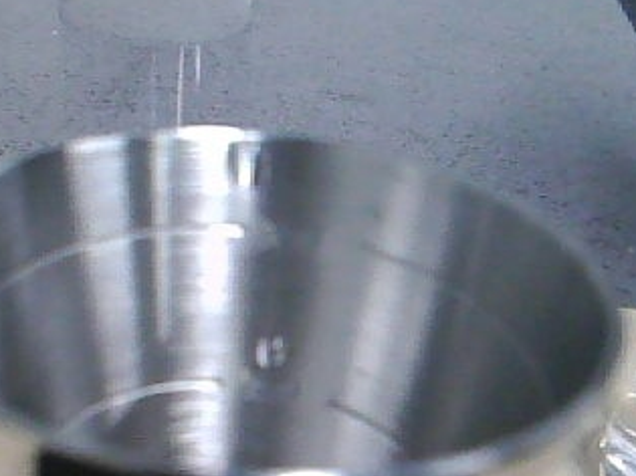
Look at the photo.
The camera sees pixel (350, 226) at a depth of 9.5 cm.
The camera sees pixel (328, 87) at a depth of 47.8 cm.
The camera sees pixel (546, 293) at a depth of 8.2 cm.
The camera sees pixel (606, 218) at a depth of 39.6 cm.
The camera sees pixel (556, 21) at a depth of 60.7 cm.
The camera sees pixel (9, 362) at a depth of 7.7 cm.
